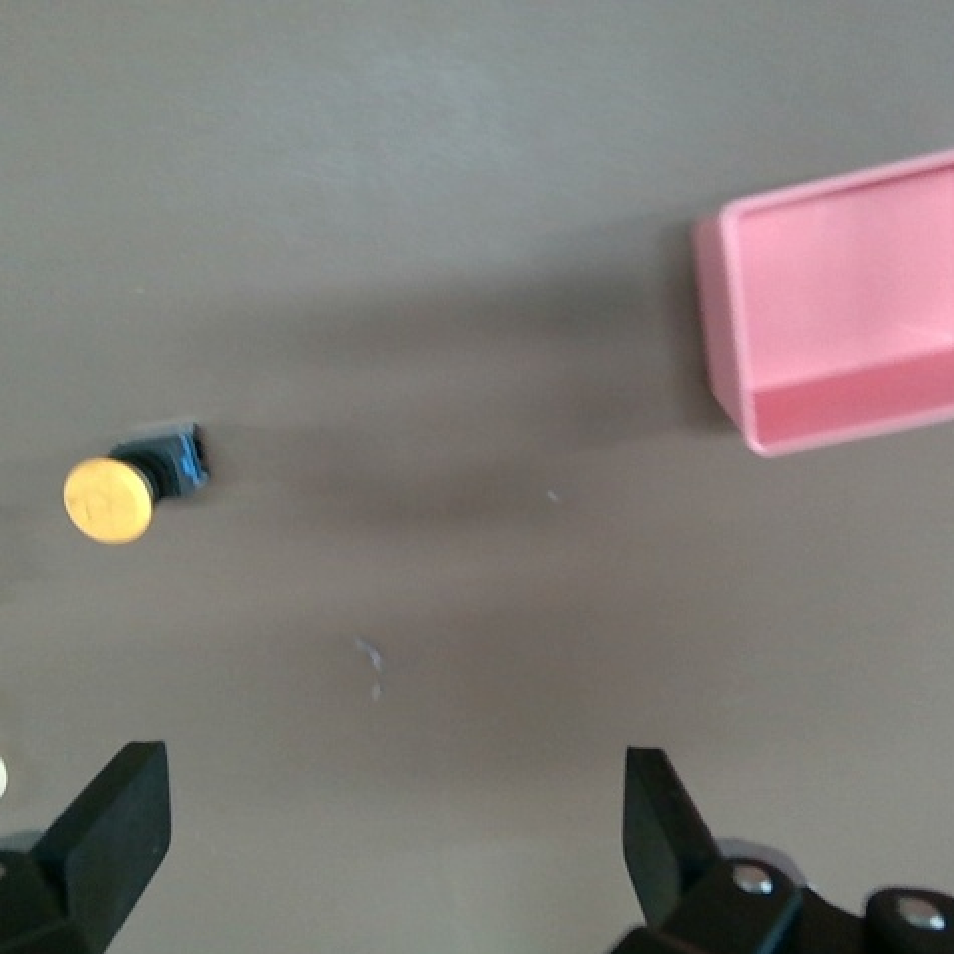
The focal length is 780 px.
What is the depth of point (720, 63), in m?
0.356
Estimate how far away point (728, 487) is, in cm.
42.5
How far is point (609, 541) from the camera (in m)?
0.434
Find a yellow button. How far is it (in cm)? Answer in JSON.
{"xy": [109, 493], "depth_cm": 33.9}
